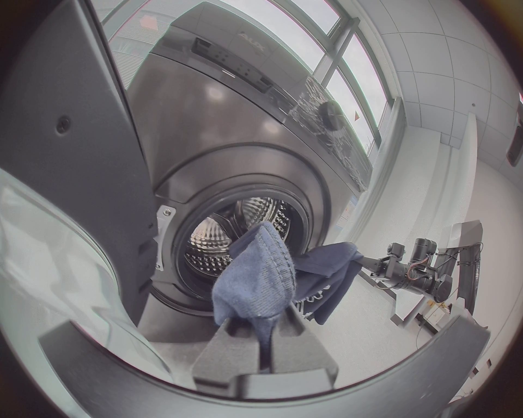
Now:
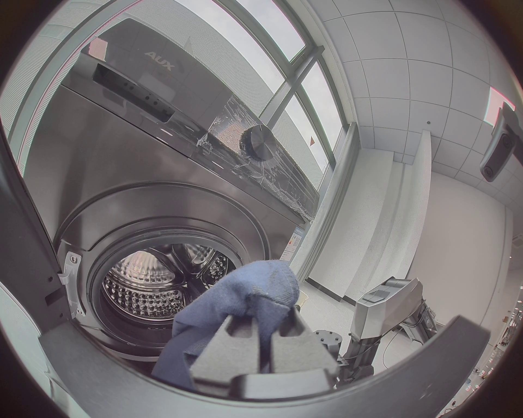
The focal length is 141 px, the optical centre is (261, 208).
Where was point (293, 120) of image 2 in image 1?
[332, 94]
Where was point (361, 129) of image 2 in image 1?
[407, 104]
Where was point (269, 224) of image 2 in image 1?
[333, 188]
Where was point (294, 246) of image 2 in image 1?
[348, 213]
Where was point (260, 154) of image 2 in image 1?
[334, 124]
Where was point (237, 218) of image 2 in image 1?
[310, 180]
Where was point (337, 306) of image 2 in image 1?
[371, 290]
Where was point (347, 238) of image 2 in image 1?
[390, 221]
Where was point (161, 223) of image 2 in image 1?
[254, 179]
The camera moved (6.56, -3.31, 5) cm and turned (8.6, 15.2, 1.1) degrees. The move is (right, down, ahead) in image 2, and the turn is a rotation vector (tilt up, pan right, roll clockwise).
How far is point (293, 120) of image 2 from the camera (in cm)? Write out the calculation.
In image 1: (332, 94)
Lens distortion: too large to triangulate
Estimated depth ≈ 125.8 cm
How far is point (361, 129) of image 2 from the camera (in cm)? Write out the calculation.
In image 1: (407, 104)
Lens distortion: too large to triangulate
Estimated depth ≈ 202.1 cm
